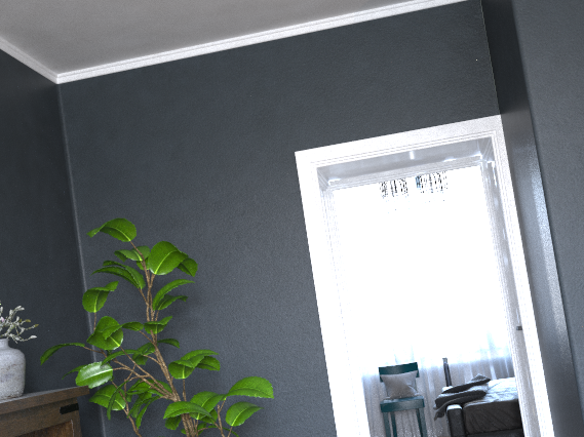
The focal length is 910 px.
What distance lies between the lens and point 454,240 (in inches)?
374

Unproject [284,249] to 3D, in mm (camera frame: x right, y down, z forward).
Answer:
(-42, 179, 5165)

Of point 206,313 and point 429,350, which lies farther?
point 429,350

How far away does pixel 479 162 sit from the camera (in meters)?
5.99

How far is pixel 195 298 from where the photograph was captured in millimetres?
5208

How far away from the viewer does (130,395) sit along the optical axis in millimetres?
4219

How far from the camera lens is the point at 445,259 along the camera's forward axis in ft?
31.1

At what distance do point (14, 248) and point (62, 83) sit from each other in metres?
1.37

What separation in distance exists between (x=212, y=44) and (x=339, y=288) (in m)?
1.79

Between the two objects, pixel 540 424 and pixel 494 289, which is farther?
pixel 494 289

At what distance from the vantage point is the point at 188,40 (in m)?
5.23

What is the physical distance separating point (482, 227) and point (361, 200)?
1.27 m

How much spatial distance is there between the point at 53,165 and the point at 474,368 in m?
5.56

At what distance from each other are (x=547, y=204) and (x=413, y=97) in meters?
1.47

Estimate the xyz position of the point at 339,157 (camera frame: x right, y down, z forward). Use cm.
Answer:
(26, -34, 514)

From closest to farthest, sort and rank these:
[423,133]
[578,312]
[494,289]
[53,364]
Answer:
[578,312]
[53,364]
[423,133]
[494,289]

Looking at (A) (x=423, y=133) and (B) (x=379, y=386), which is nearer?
(A) (x=423, y=133)

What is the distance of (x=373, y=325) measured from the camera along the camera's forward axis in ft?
31.3

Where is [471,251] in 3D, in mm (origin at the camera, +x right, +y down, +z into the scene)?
(1843, 348, 9457)

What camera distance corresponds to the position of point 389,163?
5763 mm

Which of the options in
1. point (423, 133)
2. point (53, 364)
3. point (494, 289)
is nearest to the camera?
point (53, 364)

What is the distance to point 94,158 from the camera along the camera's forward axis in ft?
17.7

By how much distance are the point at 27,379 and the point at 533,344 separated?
263 centimetres
